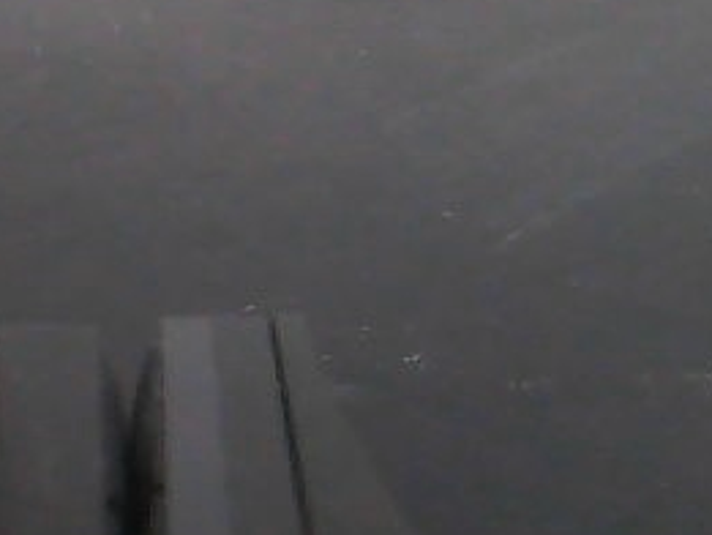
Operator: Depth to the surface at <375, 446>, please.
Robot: about 323 mm
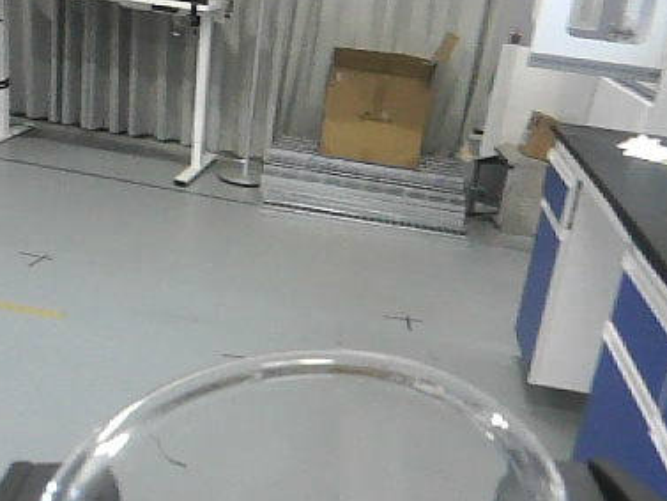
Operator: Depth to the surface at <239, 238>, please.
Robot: about 3633 mm
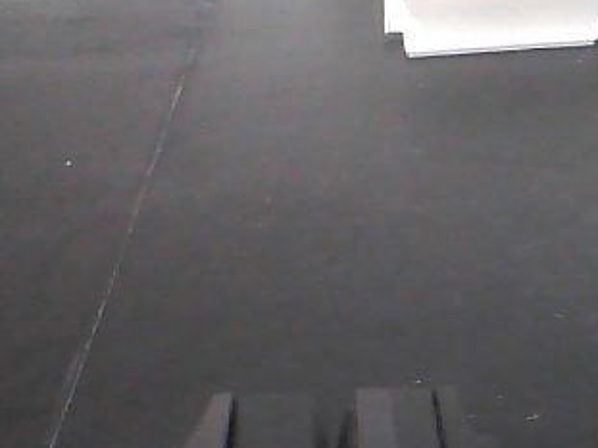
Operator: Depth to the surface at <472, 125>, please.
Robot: about 541 mm
